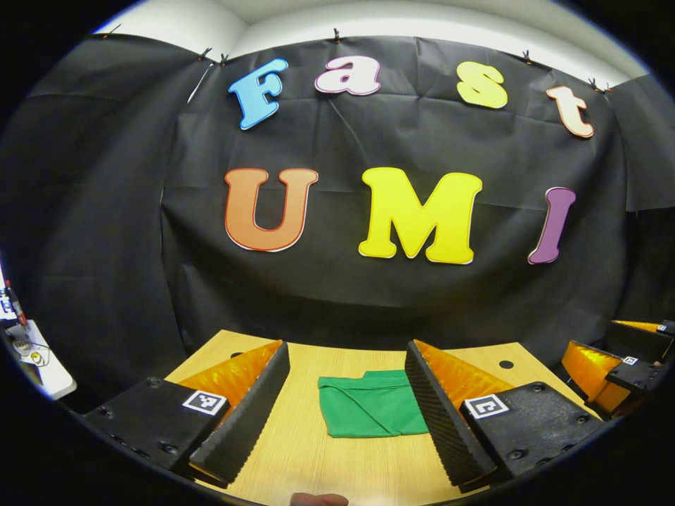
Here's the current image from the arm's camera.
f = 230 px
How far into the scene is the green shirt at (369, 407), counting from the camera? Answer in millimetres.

Approximately 391 mm

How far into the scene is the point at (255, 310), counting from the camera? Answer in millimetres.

Approximately 633 mm

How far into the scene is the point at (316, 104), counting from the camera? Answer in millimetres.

Approximately 534 mm

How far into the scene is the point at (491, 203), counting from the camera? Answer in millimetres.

Approximately 505 mm

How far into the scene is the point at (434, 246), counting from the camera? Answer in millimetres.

Approximately 548 mm

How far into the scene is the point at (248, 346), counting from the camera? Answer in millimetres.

Approximately 602 mm

